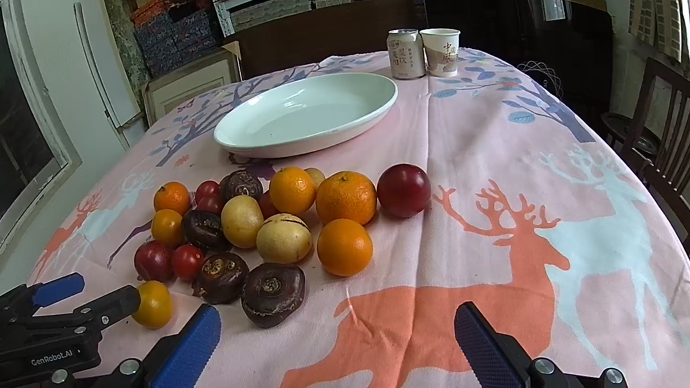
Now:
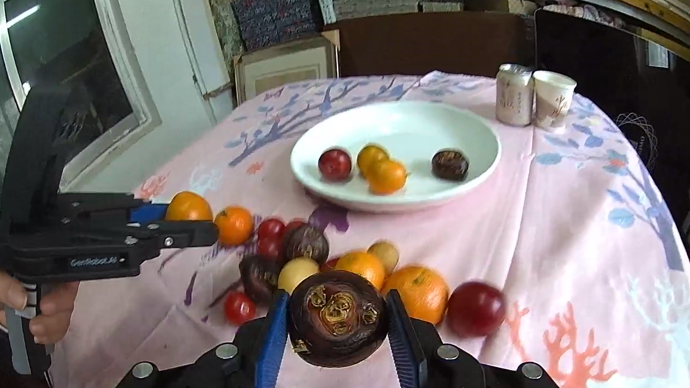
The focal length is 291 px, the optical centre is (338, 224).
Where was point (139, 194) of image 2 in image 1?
[76, 214]
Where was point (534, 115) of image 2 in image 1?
[427, 67]
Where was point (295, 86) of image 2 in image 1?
[205, 95]
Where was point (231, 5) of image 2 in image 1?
[134, 34]
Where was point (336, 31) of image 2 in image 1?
[235, 42]
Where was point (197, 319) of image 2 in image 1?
hidden
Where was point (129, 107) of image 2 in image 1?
[50, 153]
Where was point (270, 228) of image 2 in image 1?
[205, 190]
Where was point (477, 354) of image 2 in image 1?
[420, 229]
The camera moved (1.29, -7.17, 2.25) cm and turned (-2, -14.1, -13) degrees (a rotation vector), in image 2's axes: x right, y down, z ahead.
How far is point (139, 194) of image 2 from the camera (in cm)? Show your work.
Match in image 1: (76, 214)
Lens distortion: too large to triangulate
Depth: about 45.0 cm
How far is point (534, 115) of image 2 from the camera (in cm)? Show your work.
Match in image 1: (427, 67)
Lens distortion: too large to triangulate
Depth: about 36.6 cm
